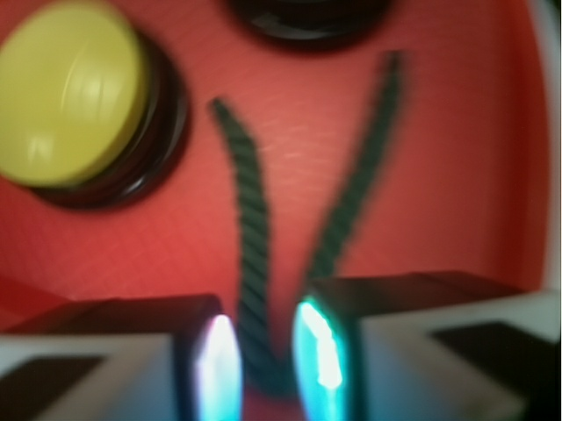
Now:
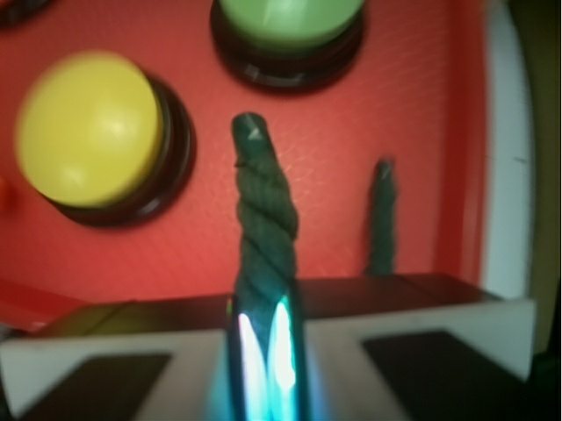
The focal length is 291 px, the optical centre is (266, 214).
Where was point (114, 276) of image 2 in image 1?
[95, 268]
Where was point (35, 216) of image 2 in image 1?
[10, 194]
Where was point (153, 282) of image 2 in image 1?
[138, 277]
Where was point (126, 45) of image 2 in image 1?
out of view
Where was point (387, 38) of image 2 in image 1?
out of view
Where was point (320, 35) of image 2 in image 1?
out of view
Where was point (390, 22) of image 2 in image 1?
out of view
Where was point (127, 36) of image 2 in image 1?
out of view
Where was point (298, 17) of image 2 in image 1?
out of view
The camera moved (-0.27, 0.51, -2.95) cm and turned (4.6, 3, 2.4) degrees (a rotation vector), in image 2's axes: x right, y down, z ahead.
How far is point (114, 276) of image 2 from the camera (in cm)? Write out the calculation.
In image 1: (95, 268)
Lens distortion: too large to triangulate
Depth by eye: about 15.5 cm
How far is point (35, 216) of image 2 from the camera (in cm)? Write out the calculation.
In image 1: (10, 194)
Lens distortion: too large to triangulate
Depth by eye: about 15.7 cm
